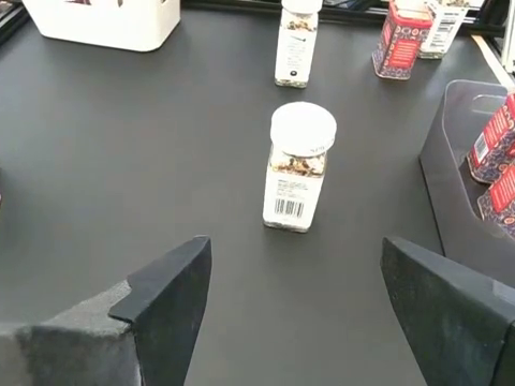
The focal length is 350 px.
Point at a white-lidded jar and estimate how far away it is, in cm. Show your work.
Position in the image: (299, 166)
Endpoints: (268, 160), (324, 170)
Apparent size = sqrt((324 - 268)^2 + (170 - 160)^2) = 57 px
Actual size ≈ 4.1 cm
Distance from the camera = focal length * actual size / apparent size = 350 * 4.1 / 57 = 25.2 cm
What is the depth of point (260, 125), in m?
0.396
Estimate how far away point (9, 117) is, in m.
0.380
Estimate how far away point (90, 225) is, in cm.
30.0
